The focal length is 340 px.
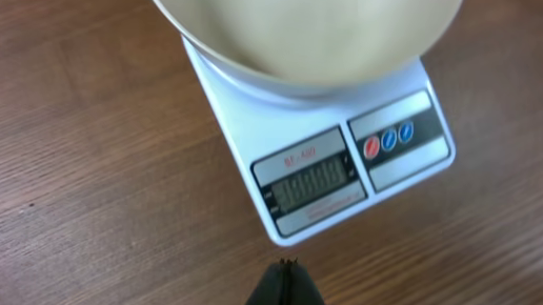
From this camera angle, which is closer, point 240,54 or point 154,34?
point 240,54

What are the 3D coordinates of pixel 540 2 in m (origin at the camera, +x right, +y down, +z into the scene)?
(0.239, -0.134, 0.290)

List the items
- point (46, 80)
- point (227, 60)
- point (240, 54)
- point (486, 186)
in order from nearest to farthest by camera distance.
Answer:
1. point (227, 60)
2. point (240, 54)
3. point (46, 80)
4. point (486, 186)

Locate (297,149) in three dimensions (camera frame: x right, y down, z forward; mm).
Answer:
(18, -2, 229)

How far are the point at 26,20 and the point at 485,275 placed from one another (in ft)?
1.26

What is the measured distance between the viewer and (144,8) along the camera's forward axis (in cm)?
25.4

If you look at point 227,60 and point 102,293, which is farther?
point 102,293

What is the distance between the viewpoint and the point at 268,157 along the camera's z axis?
0.744ft

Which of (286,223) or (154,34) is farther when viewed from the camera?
(154,34)

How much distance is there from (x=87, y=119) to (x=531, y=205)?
0.35 meters

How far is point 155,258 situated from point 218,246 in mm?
42

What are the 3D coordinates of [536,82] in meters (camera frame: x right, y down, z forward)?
(0.228, -0.060, 0.280)

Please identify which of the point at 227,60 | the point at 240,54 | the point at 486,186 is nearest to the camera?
the point at 227,60

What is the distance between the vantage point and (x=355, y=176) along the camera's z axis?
9.24 inches

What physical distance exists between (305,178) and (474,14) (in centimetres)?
20.8

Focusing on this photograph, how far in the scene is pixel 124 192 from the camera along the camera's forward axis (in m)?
0.24

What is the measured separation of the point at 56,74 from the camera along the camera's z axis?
243mm

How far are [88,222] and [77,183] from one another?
0.089 ft

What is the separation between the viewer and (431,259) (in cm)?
25.3

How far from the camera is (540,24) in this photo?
0.29 meters

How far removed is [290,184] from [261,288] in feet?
0.50

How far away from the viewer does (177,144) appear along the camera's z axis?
0.802ft

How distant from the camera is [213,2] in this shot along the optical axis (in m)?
0.21
